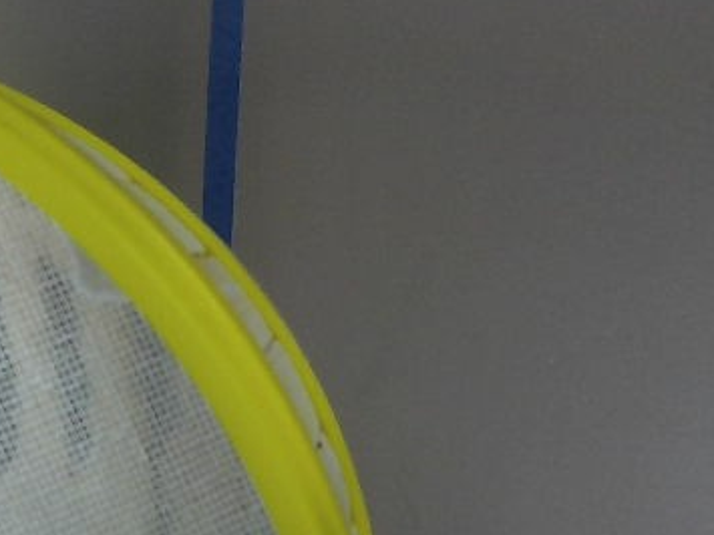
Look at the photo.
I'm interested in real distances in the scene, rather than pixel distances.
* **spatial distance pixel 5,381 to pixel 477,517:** 18.7 centimeters
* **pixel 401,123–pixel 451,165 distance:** 2.1 centimeters
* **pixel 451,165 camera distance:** 30.1 centimeters
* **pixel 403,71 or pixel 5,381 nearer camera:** pixel 5,381
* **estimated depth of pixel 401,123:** 30.0 centimeters
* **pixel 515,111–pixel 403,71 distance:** 3.8 centimeters
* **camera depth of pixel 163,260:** 11.9 centimeters
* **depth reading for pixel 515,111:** 30.2 centimeters
